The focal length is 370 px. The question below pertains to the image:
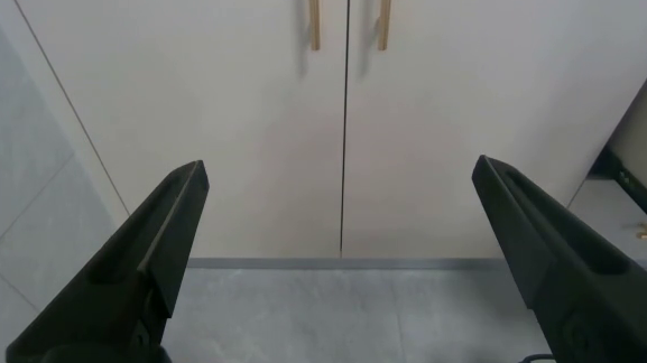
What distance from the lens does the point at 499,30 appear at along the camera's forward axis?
0.442 meters

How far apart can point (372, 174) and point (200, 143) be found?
0.273 metres

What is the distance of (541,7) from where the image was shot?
0.425 m

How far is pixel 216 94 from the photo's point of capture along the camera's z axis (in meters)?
0.494

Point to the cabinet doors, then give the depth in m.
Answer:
[343,114], 0.519 m

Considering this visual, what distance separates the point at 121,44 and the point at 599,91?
0.626 m

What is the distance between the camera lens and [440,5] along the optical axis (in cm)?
42.1

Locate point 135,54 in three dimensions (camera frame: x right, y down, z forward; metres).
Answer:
(-0.238, -0.160, 0.455)

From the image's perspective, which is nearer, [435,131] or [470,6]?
[470,6]

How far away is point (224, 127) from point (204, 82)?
73mm

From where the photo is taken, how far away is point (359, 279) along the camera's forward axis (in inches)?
32.89

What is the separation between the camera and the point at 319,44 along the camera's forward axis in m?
0.429

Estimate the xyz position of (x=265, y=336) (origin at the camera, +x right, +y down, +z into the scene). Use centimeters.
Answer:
(-12.1, 31.7, 73.8)

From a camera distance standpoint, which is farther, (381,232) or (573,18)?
(381,232)

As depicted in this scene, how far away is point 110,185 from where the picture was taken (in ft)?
1.980

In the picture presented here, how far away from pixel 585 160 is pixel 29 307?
84.5 centimetres

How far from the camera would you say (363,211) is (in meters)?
0.653

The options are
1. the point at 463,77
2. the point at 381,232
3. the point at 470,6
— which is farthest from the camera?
the point at 381,232
